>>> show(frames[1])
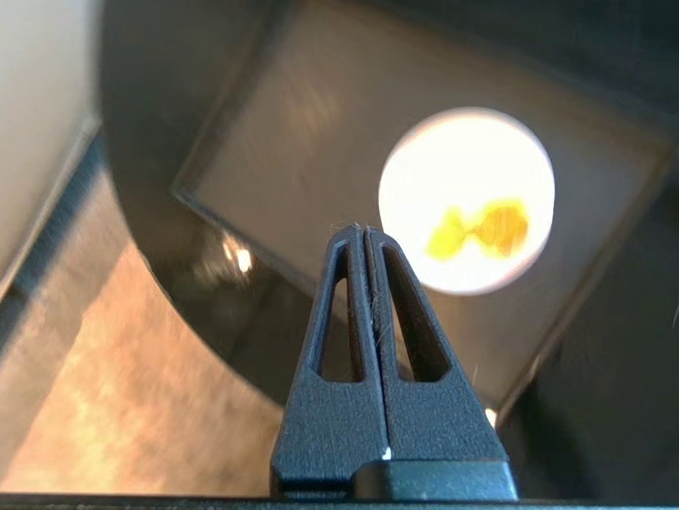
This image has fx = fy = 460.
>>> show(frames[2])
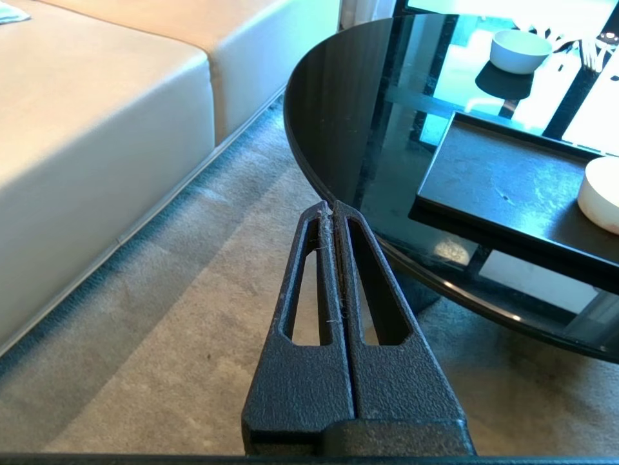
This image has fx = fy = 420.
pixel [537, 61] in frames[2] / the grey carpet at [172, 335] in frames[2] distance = 0.938m
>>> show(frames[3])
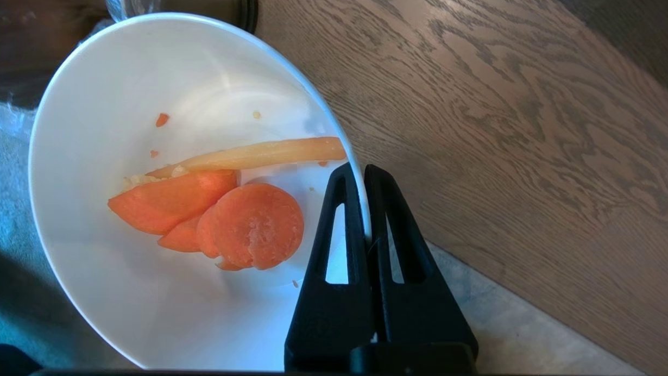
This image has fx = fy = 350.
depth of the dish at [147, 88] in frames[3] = 0.130m
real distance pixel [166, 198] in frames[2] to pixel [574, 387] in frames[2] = 0.987m
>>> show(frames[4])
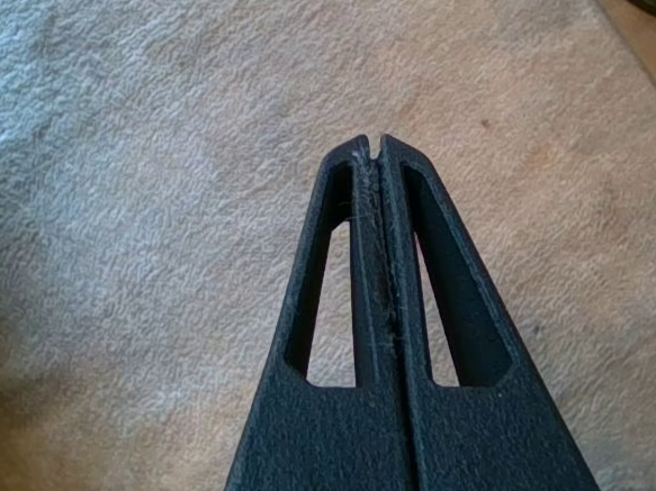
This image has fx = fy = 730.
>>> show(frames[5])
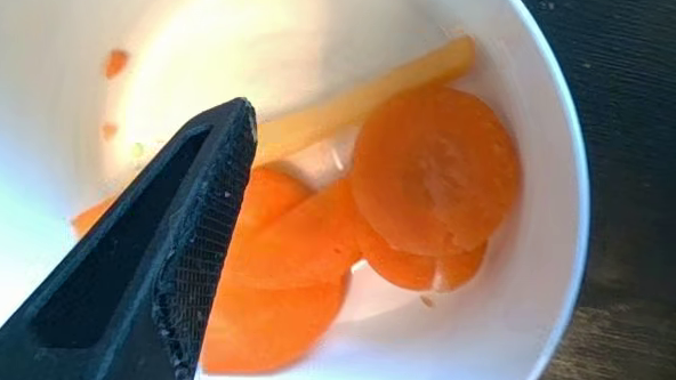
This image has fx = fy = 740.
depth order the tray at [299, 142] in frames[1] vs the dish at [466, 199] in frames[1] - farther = The tray
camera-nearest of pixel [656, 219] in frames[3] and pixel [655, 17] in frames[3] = Pixel [655, 17] in frames[3]
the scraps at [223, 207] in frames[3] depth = 0.134m
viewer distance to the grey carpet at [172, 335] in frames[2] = 0.897m
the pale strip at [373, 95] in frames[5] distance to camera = 0.156m
